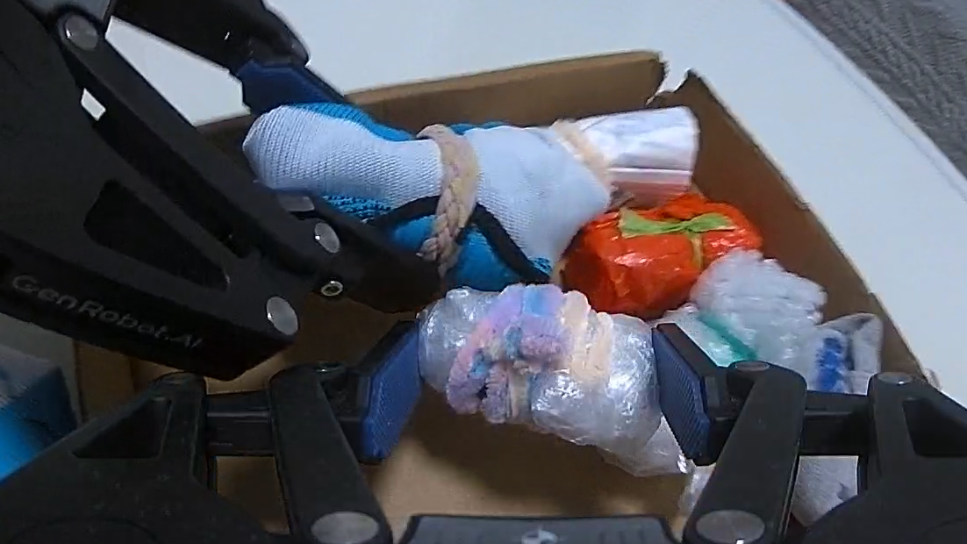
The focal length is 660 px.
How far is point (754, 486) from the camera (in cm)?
6.5
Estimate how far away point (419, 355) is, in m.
0.13
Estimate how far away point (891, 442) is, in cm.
7.1
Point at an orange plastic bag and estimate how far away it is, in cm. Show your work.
Location: (635, 264)
Edge pixels: (627, 209), (688, 296)
Apparent size = √((688 - 627)² + (296 - 209)²) = 106 px
Actual size ≈ 3.6 cm
Distance = focal length · actual size / apparent size = 660 · 3.6 / 106 = 22.4 cm
